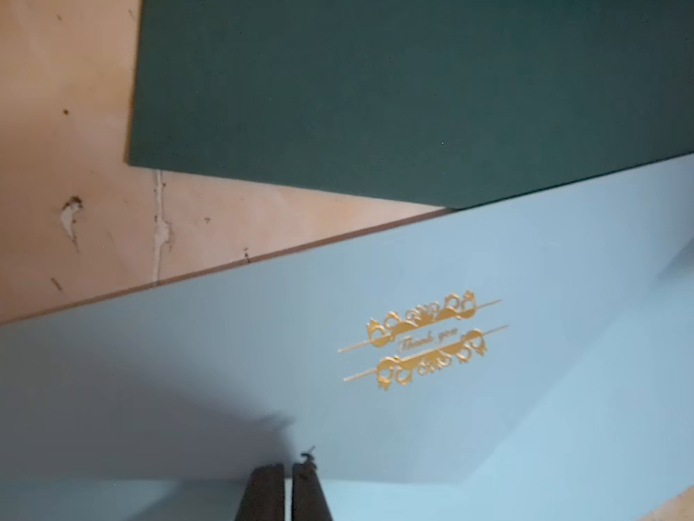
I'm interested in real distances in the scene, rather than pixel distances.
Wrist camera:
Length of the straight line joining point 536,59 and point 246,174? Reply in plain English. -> Estimated: 81 mm.
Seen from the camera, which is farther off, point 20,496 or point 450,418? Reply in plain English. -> The more distant is point 450,418.
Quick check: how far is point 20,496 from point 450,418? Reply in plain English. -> They're about 99 mm apart.
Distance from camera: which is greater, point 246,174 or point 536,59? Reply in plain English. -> I think point 536,59.
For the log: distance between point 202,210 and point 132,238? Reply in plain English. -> Somewhere around 14 mm.
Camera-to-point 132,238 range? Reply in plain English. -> Somewhere near 83 mm.
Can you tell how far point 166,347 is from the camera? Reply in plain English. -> 89 mm.
